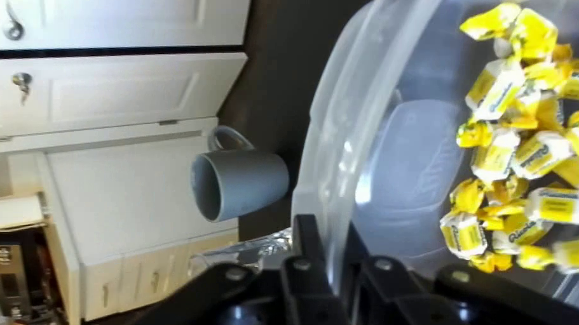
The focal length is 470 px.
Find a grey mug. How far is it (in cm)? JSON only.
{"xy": [240, 179], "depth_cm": 56.9}
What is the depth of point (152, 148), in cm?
228.2
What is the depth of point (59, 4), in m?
1.54
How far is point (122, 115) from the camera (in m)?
2.06
